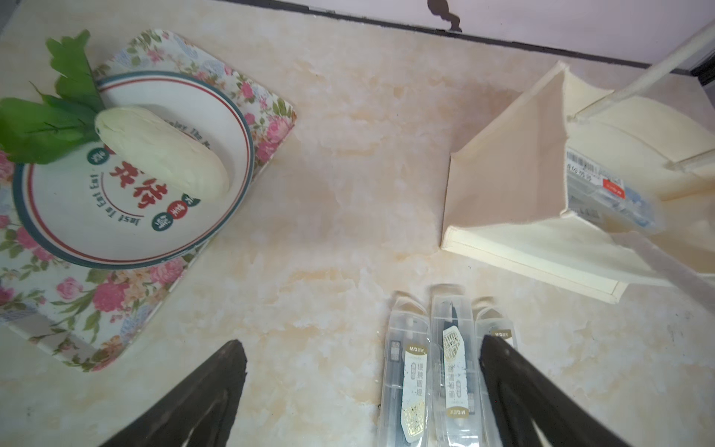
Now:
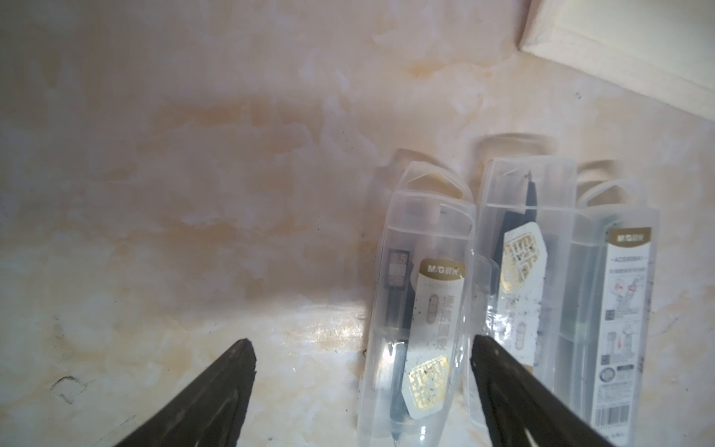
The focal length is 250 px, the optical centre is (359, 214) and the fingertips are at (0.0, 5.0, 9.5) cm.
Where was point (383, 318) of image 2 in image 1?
[389, 378]
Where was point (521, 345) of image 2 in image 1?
[460, 394]
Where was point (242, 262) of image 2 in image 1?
[318, 347]
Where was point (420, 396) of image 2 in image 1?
[411, 426]
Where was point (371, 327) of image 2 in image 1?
[383, 386]
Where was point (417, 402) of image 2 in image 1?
[409, 430]
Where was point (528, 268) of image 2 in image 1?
[456, 349]
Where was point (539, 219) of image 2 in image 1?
[460, 325]
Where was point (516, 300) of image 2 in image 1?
[453, 367]
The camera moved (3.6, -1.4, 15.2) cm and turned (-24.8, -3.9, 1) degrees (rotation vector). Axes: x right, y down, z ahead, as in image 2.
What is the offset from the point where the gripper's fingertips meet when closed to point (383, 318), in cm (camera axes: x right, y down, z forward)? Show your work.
In image 1: (389, 378)
Lens distortion: small, but non-square pixels can throw off triangulation
Depth by eye: about 11.7 cm
Right of the camera: about 1.1 cm
Down from the camera: about 4.5 cm
Offset = (right, down, depth) - fingertips = (1.1, 4.5, 11.7) - (0.0, 5.0, 9.5) = (1.1, -0.5, 2.2) cm
Is that point where the fingertips would close? no
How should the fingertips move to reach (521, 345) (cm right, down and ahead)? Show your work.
In image 1: (460, 394)
Lens distortion: small, but non-square pixels can throw off triangulation
Depth by eye: about 12.0 cm
Right of the camera: about 7.8 cm
Down from the camera: about 5.9 cm
Offset = (right, down, depth) - fingertips = (7.8, 5.9, 12.0) - (0.0, 5.0, 9.5) = (7.8, 0.9, 2.5) cm
Is that point where the fingertips would close? no
